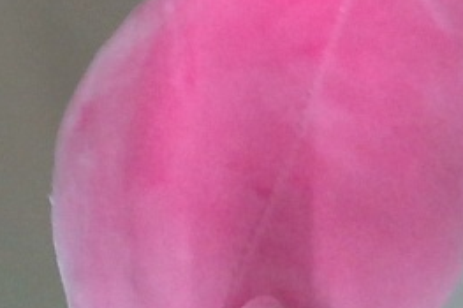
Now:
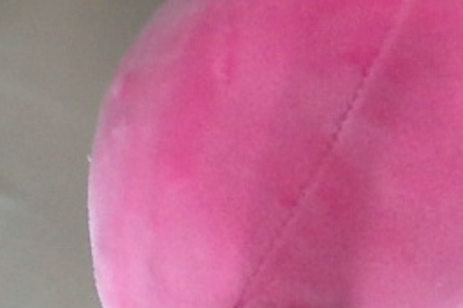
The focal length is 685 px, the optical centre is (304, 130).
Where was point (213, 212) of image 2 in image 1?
moved
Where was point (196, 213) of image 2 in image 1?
moved
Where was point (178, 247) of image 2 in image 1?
moved
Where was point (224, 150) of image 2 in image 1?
moved
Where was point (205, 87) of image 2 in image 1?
moved
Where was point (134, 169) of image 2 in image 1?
moved
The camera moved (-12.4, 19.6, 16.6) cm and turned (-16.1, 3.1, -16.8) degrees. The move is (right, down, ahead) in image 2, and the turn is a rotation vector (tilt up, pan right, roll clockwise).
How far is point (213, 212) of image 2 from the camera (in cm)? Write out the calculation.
In image 1: it moved, so can't triangulate
Depth by eye ≈ 15.5 cm
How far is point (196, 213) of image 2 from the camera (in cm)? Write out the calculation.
In image 1: it moved, so can't triangulate
Depth by eye ≈ 15.6 cm
